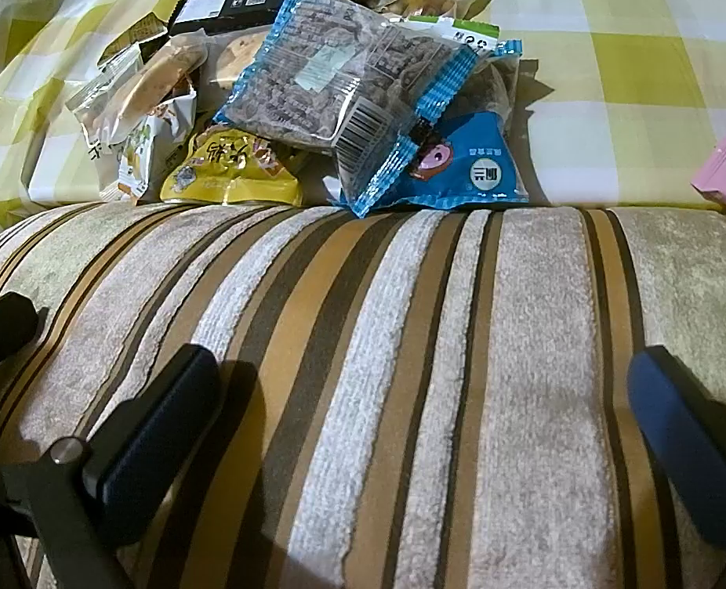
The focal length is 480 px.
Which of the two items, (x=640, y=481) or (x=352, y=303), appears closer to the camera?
(x=640, y=481)

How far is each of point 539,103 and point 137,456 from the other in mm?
214

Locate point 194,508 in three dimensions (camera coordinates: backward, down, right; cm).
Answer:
(-9.5, 4.8, -3.8)

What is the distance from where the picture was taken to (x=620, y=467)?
8.6 centimetres

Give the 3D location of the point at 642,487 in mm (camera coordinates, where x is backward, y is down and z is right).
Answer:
(-82, 42, 55)

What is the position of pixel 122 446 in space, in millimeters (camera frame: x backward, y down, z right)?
(-77, 29, -43)

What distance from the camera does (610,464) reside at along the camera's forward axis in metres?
0.087

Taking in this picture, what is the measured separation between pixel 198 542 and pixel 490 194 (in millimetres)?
153

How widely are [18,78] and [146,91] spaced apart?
0.284 metres

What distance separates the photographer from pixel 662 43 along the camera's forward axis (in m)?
0.199

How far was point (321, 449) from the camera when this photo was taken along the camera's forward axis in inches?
4.00

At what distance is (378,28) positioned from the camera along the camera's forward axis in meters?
0.174

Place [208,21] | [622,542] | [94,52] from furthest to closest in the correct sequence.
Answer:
1. [94,52]
2. [208,21]
3. [622,542]

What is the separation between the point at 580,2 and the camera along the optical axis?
0.729ft

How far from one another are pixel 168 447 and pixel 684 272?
0.140 meters

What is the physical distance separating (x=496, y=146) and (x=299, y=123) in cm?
8.0

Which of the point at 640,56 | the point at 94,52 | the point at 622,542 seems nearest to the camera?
the point at 622,542

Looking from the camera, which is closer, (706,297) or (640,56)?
(706,297)

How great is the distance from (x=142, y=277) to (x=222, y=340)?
0.153 ft

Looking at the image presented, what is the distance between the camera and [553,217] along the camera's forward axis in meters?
0.149

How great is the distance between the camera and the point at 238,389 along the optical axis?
0.115 meters

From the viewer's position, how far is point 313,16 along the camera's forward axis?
7.41 inches
